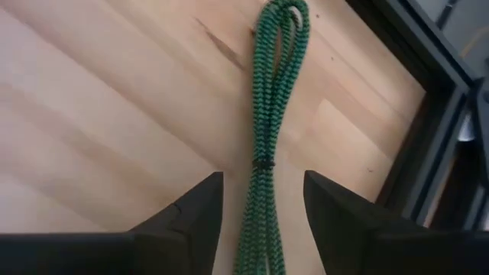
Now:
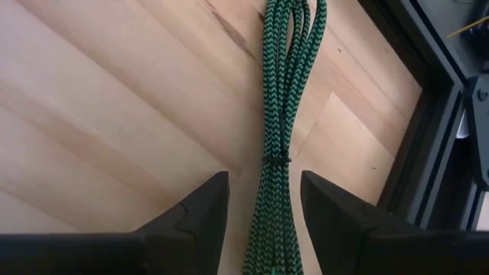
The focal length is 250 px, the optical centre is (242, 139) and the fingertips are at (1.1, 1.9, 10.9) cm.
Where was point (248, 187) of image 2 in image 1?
[240, 187]
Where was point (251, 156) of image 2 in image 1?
[243, 159]
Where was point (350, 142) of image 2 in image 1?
[345, 146]
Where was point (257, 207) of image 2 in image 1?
[246, 205]
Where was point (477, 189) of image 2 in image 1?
[483, 191]
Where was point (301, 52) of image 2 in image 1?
[287, 64]
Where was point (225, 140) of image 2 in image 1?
[218, 144]
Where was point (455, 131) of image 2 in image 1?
[457, 134]
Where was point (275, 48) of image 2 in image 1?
[263, 62]
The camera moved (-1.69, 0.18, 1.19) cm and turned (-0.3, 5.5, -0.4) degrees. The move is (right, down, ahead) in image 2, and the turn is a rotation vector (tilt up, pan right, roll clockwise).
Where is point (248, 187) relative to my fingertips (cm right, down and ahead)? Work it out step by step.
In image 1: (240, 187)
Lens distortion: small
Corrected for the turn = (240, 187) rotated by (0.3, -5.5, 0.4) degrees = (216, 186)
Shift in x = 216 − 248 = -32 px
Pixels from centre = 216 − 242 = -26 px
Depth = (focal length × move right − pixels from centre × move ahead) ÷ shift = (250 × (-1.69) − (-26) × 1.19) ÷ (-32) = (-422.5 − (-30.94)) ÷ (-32) = -391.56 ÷ (-32) = 12.2 cm
Right of the camera = (x − centre x) × depth ÷ focal length = (248 − 242) × 12.2 ÷ 250 = 0.3 cm
Down from the camera = (y − centre y) × depth ÷ focal length = (187 − 139) × 12.2 ÷ 250 = 2.3 cm
Offset = (right, down, depth) − fingertips = (0.3, 2.3, 12.2) − (1.1, 1.9, 10.9) = (-0.8, 0.4, 1.3) cm
Between the fingers? maybe
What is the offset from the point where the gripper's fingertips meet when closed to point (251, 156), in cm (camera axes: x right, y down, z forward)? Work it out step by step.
In image 1: (243, 159)
Lens distortion: small
Corrected for the turn = (243, 159) rotated by (0.3, -5.5, 0.4) degrees = (219, 158)
Shift in x = 219 − 251 = -32 px
Pixels from centre = 219 − 242 = -23 px
Depth = (focal length × move right − pixels from centre × move ahead) ÷ shift = (250 × (-1.69) − (-23) × 1.19) ÷ (-32) = (-422.5 − (-27.37)) ÷ (-32) = -395.13 ÷ (-32) = 12.3 cm
Right of the camera = (x − centre x) × depth ÷ focal length = (251 − 242) × 12.3 ÷ 250 = 0.4 cm
Down from the camera = (y − centre y) × depth ÷ focal length = (156 − 139) × 12.3 ÷ 250 = 0.8 cm
Offset = (right, down, depth) − fingertips = (0.4, 0.8, 12.3) − (1.1, 1.9, 10.9) = (-0.7, -1.1, 1.4) cm
Between the fingers? no
